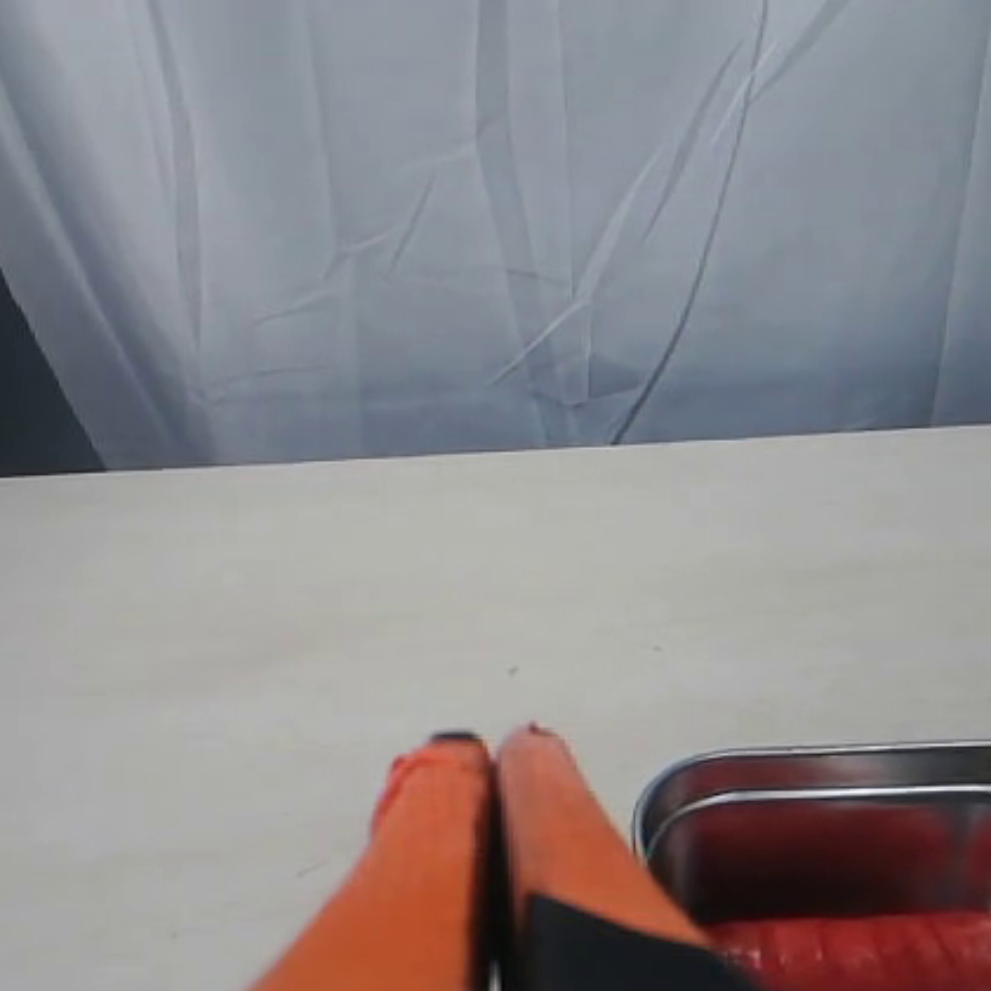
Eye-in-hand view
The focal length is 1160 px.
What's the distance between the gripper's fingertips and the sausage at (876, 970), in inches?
9.5 inches.
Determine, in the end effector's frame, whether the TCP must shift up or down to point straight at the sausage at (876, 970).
Down.
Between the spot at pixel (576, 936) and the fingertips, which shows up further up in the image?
The fingertips.
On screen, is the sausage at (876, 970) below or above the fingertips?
Below.
